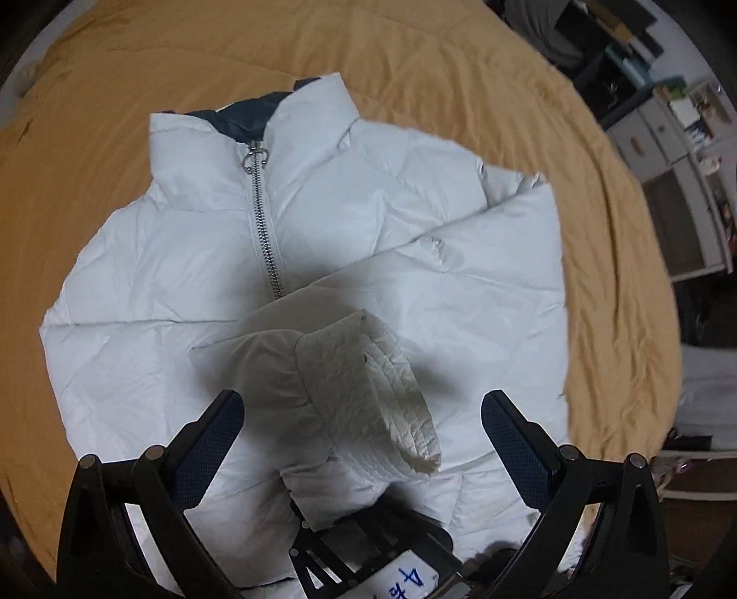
From the camera, how far is the spot at (281, 419) in inches?
approximately 6.6 inches
How far away from the viewer does the spot at (226, 235) sit in inches?
approximately 8.7 inches
How far from the spot at (468, 195) is the spot at (536, 391) in inches?
approximately 8.1 inches
What's the camera's distance to the spot at (496, 402) in inches?
approximately 3.8 inches
